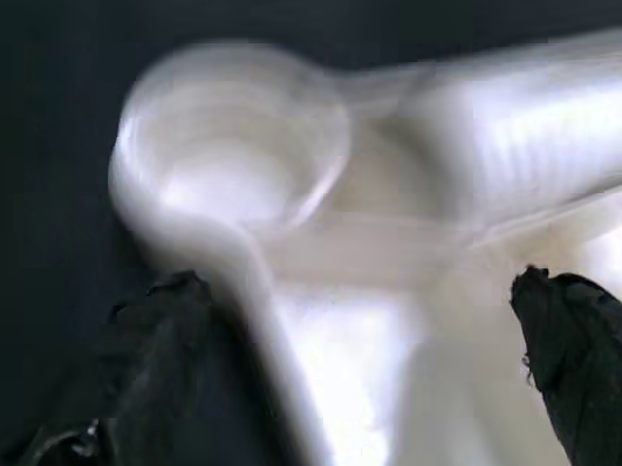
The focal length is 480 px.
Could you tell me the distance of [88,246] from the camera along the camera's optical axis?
0.131 meters

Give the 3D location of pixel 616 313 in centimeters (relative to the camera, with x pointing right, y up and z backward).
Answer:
(5.0, -1.3, -7.6)

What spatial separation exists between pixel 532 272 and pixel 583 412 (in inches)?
1.19

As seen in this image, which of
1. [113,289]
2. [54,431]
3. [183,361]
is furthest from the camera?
[113,289]

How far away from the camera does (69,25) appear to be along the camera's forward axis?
0.166 metres

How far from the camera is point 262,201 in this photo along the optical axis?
150mm

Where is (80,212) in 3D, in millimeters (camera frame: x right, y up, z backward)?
(-64, 6, -134)

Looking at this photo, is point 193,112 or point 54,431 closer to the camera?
point 54,431

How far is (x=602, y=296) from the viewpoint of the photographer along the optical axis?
0.266 feet

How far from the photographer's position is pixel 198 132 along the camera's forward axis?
6.10 inches

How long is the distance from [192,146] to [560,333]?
11.7cm

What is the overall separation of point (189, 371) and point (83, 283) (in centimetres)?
5.4

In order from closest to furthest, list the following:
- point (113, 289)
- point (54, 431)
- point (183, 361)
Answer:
1. point (54, 431)
2. point (183, 361)
3. point (113, 289)

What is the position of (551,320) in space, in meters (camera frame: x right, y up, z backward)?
(0.045, -0.016, -0.087)

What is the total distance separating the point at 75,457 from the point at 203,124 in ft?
0.382

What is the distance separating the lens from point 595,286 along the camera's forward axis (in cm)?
8.5

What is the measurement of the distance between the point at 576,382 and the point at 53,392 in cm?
8.0

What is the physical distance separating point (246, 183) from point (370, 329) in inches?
2.45

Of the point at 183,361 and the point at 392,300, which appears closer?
the point at 183,361

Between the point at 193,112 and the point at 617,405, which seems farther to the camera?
the point at 193,112

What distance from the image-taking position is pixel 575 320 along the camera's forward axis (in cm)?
7.8

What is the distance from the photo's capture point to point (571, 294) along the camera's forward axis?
0.083 meters

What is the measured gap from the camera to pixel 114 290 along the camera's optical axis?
0.418ft
